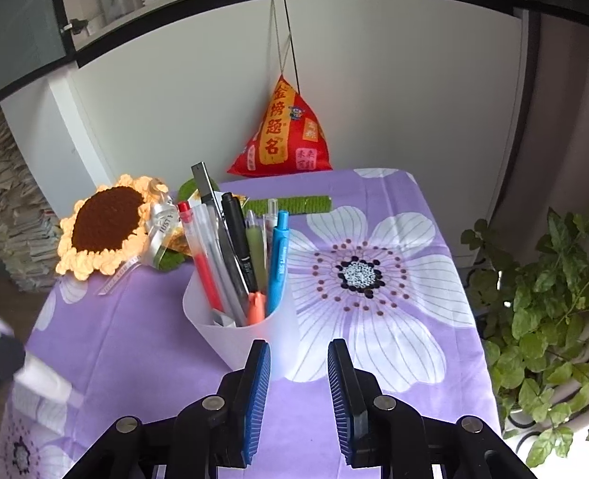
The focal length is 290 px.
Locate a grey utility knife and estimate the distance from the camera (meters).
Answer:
(206, 188), 0.207 meters

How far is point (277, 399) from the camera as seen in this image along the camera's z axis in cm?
21.3

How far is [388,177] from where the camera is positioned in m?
0.424

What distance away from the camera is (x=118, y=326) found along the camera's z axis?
11.32 inches

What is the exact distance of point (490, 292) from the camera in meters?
0.459

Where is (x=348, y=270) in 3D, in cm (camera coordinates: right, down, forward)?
(5.7, 3.3, 30.3)

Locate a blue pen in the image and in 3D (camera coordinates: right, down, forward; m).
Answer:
[278,257], at (-0.010, 0.011, 0.174)

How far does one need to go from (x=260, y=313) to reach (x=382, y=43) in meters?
0.556

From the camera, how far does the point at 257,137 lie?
0.520 metres

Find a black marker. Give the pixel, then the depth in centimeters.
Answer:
(239, 243), 20.0 centimeters

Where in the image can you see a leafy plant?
[577, 290]

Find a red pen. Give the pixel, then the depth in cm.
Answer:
(201, 257), 19.7 cm

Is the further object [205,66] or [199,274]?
[205,66]

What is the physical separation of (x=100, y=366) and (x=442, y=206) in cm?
81.4

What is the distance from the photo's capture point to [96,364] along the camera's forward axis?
25.1 cm

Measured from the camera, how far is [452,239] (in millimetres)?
800

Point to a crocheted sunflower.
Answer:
[107,228]

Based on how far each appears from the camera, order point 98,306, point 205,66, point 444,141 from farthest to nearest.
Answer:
point 444,141 > point 205,66 > point 98,306

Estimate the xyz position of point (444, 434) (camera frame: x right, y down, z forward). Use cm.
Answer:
(4.3, 5.4, 6.1)

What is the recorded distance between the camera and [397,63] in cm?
49.2

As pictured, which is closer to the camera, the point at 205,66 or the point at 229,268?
the point at 229,268

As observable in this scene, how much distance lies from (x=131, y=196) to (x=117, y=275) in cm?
12.5

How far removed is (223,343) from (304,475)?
118 mm
